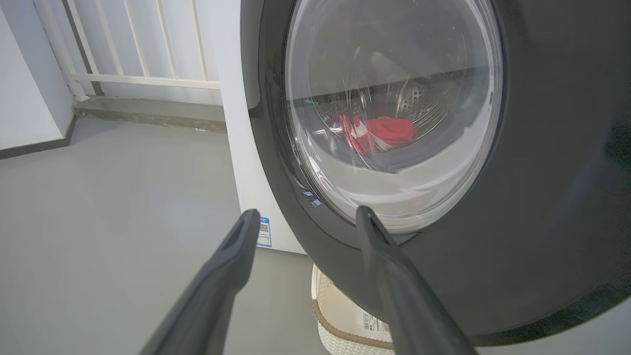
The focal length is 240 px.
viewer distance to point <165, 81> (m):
1.184
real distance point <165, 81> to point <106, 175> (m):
0.541
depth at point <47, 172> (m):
0.919
